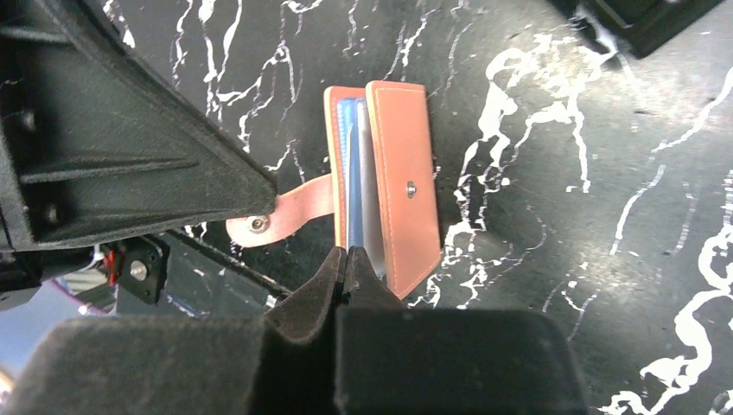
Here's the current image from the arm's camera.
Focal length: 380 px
Q1. Distance from camera: which is greater, the spot at (54, 229) or the black white-veined worktop at (562, 216)?
A1. The black white-veined worktop at (562, 216) is deeper.

Q2. Given the salmon-brown leather card holder at (406, 181) and the spot at (466, 284), return the one farther from the camera.
A2. The spot at (466, 284) is more distant.

Q3. How far do you reckon the spot at (475, 46) is from the black white-veined worktop at (562, 216) (cm)? Round it.
A3. They're about 11 centimetres apart.

Q4. depth from camera for the spot at (357, 350)
Measure in cm. Round it.
A4. 3 centimetres, roughly.

Q5. Say how much deeper the spot at (499, 56) sits than the spot at (348, 139). Measure in cm. Round it.
A5. Estimated 4 centimetres.

Q6. Estimate the distance between the camera and the spot at (243, 252). Measure in cm. Round it.
A6. 31 centimetres or so.

Q7. please estimate depth for the spot at (475, 46)
Measure in cm. Round it.
A7. Its depth is about 21 centimetres.

